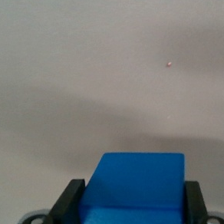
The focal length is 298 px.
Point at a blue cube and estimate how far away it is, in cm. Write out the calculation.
Location: (133, 210)
Edges: (79, 212), (183, 212)
Span in pixels = 183 - 79 = 104 px
True span ≈ 4.8 cm
Distance = focal length × true span / span in pixels = 298 × 4.8 / 104 = 13.8 cm
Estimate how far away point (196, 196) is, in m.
0.14
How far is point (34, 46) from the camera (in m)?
0.22
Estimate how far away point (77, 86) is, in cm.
22.6
